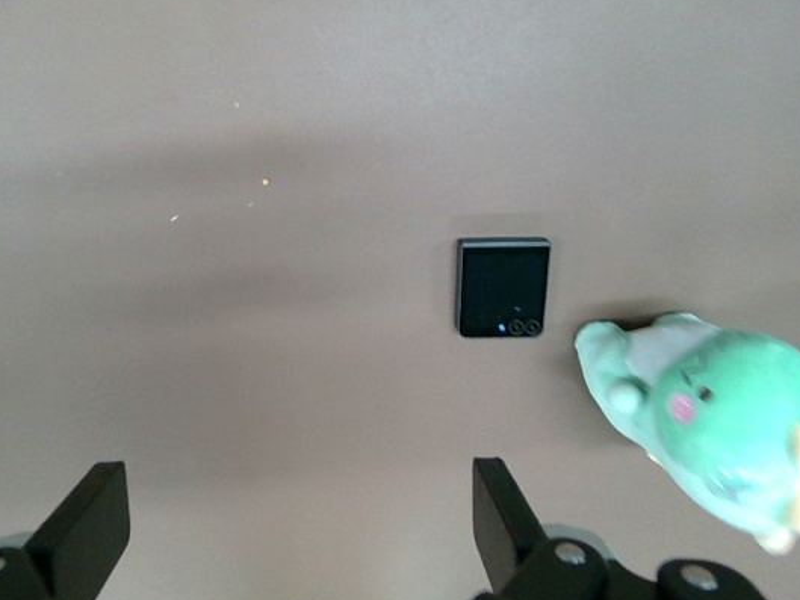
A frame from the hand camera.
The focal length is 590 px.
The green toy located at (723, 423) sits 0.295 m from the gripper's fingertips.
